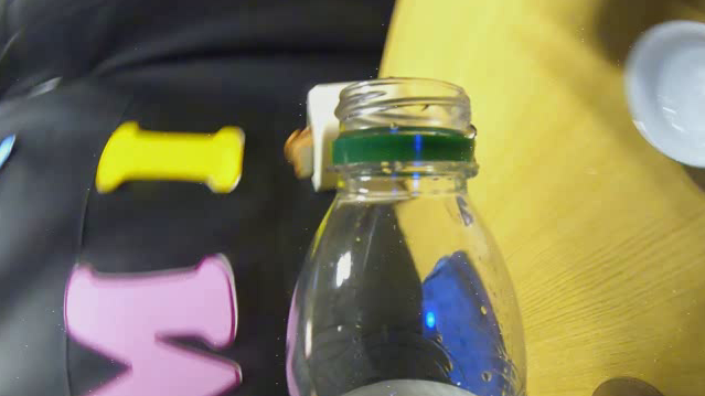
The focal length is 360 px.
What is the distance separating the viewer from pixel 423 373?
0.066 m

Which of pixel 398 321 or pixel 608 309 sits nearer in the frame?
pixel 398 321

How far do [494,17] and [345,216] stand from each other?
35.6cm

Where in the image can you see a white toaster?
[320,137]

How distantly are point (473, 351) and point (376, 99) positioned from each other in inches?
2.75

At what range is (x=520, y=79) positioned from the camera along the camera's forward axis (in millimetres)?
292

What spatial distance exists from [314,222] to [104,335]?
0.401 metres

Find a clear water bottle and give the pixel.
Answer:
[407,290]

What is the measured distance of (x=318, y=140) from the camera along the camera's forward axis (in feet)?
1.866

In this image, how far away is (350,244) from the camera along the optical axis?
78 millimetres

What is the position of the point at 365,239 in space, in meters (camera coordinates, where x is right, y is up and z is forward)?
(0.003, -0.010, 0.077)

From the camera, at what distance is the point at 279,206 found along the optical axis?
0.594m

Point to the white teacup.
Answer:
(700, 93)

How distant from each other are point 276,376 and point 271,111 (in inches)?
19.85

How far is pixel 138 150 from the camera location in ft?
1.900

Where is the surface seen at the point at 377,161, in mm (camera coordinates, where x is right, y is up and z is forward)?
(6, 9, 79)

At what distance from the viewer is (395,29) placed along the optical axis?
2.185 feet

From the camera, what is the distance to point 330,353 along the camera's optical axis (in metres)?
0.073

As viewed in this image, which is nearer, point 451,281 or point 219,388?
point 451,281

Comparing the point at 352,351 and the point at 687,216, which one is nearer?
the point at 352,351
